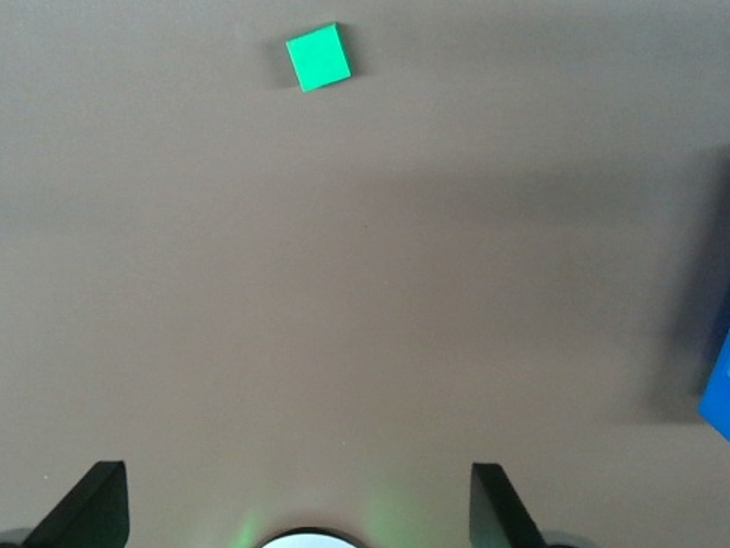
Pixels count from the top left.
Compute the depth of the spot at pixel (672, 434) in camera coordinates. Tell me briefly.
About 593 millimeters from the camera.

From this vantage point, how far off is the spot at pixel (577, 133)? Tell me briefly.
The depth is 452 millimeters.

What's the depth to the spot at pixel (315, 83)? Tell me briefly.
Roughly 399 millimeters from the viewpoint.

